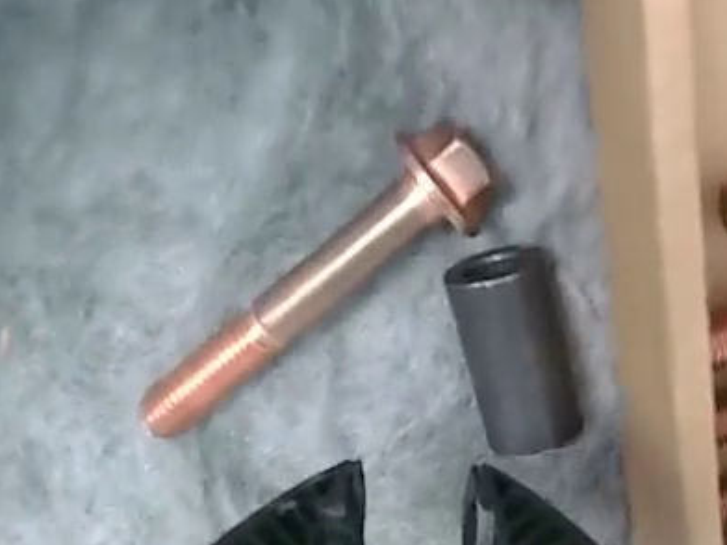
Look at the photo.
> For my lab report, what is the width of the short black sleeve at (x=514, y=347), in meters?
I'd estimate 0.018 m.
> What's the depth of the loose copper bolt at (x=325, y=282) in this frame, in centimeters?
Its depth is about 13.9 cm.
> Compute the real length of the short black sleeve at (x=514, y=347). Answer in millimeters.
Roughly 37 mm at its longest.
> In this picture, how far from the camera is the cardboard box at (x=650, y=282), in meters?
The camera is 0.121 m from the cardboard box at (x=650, y=282).
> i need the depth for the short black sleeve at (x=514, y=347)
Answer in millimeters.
Looks like 140 mm.
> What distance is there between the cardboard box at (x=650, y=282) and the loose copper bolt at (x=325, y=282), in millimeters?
roughly 53 mm
